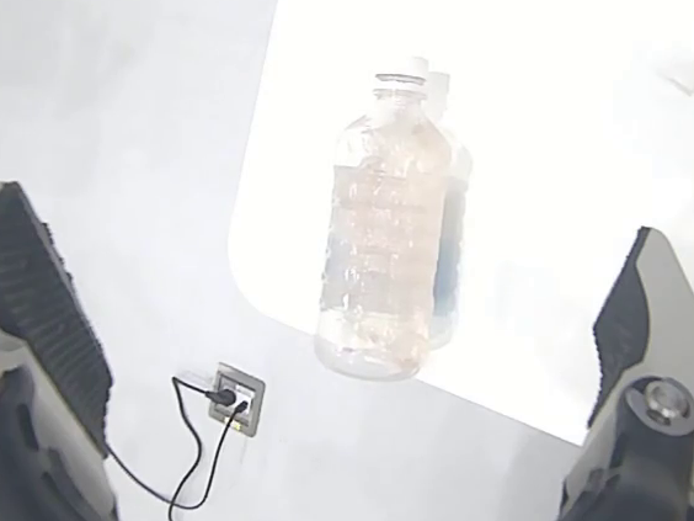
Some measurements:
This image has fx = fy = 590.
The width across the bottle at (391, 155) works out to 6.3cm.
